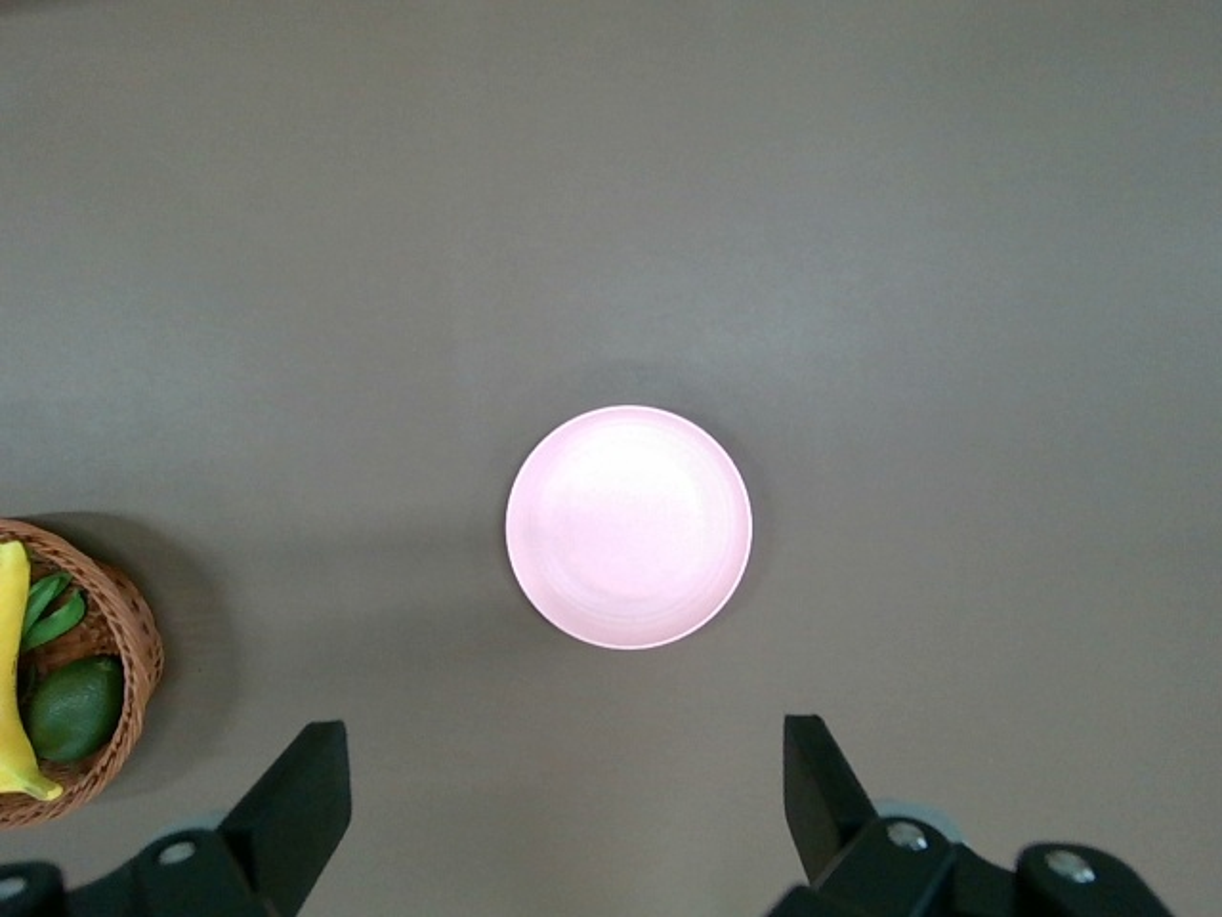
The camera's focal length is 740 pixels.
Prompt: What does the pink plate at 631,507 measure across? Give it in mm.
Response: 197 mm

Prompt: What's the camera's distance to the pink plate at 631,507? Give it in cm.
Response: 60.7 cm

